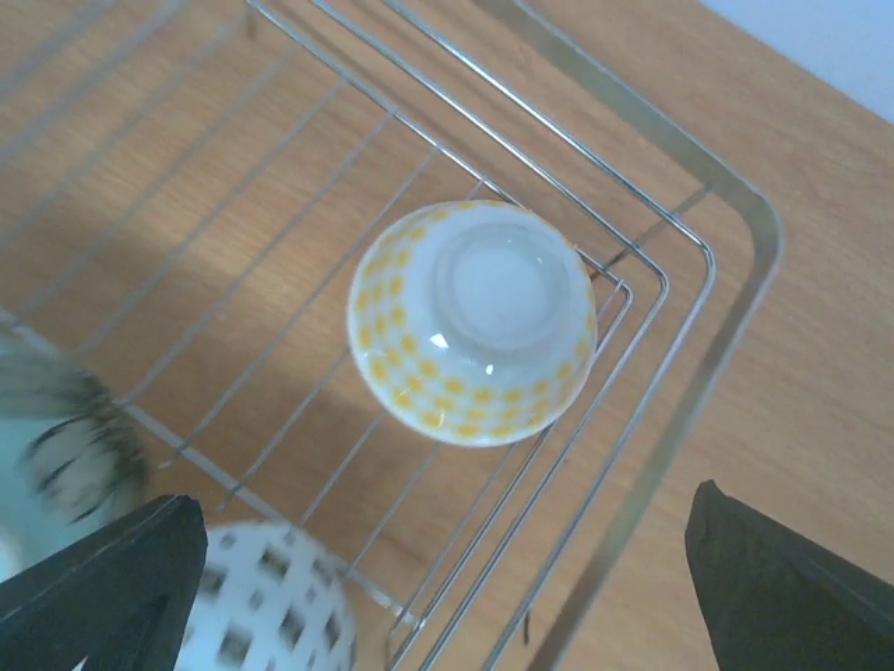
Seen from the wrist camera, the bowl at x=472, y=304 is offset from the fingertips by 1.0 centimeters to the right.
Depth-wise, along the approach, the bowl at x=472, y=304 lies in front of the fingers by 12.8 centimeters.
